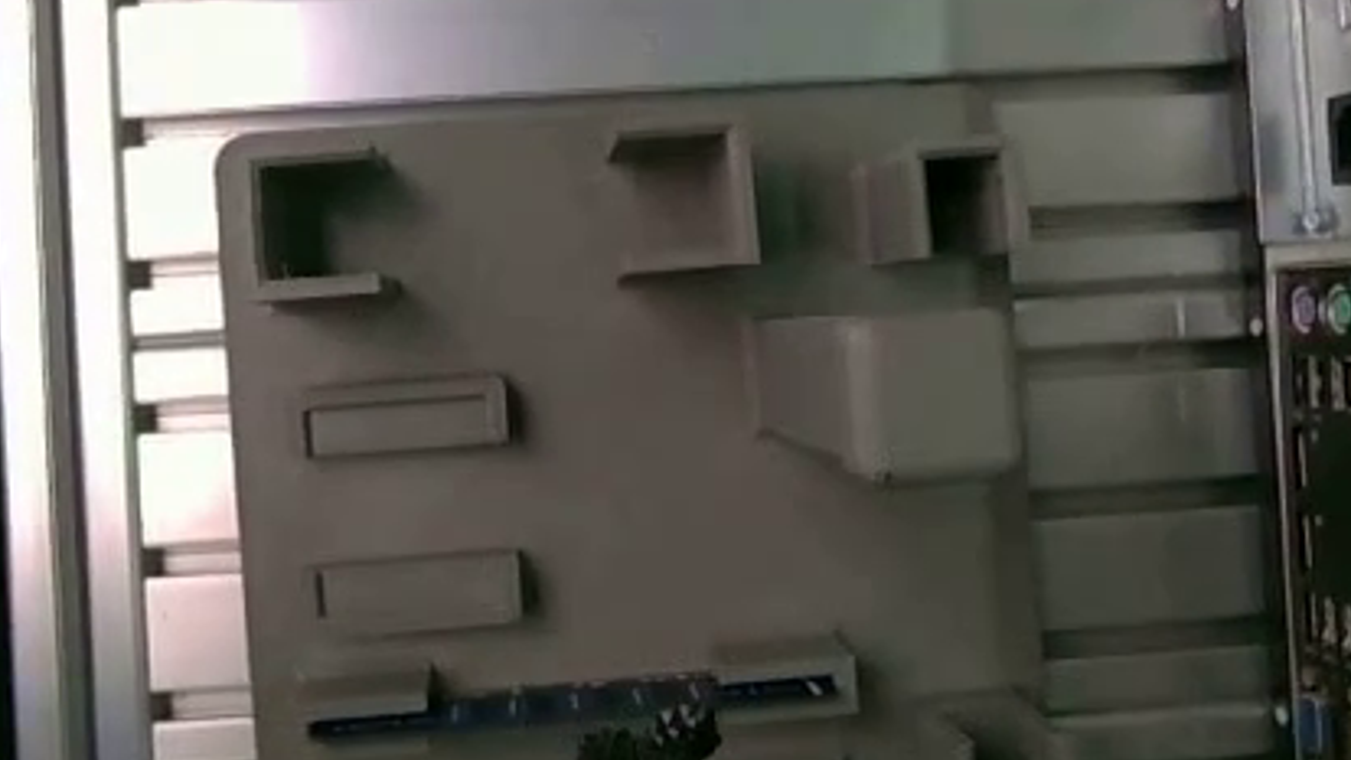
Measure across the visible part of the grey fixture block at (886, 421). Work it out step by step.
Actual size ≈ 2.8 cm
Edges: (882, 317), (889, 480)
Size in the image = √((889 − 882)² + (480 − 317)²) = 163 px
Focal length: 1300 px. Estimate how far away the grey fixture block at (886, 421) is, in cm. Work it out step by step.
Distance = focal length × actual size ÷ size in the image = 1300 × 2.8 ÷ 163 = 22.3 cm
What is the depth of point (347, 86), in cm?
36.3
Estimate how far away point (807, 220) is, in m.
0.360
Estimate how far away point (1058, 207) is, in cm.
37.0
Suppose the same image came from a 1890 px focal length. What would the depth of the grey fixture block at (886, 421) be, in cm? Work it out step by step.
Distance = focal length × actual size ÷ size in the image = 1890 × 2.8 ÷ 163 = 32.5 cm
